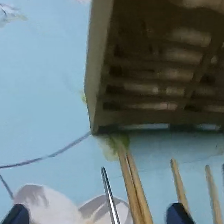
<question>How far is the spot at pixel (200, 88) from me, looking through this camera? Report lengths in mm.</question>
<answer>About 163 millimeters</answer>
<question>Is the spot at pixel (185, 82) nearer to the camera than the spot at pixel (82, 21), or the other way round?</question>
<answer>The spot at pixel (185, 82)</answer>
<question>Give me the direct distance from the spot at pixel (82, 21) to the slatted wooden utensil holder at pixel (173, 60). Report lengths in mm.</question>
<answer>About 216 millimeters</answer>
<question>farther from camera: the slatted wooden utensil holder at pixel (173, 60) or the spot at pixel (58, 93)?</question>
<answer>The spot at pixel (58, 93)</answer>
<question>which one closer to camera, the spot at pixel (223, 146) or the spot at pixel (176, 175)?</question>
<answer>The spot at pixel (176, 175)</answer>
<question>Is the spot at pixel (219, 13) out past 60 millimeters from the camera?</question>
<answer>Yep</answer>
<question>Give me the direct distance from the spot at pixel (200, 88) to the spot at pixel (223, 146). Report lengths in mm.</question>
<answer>About 74 millimeters</answer>
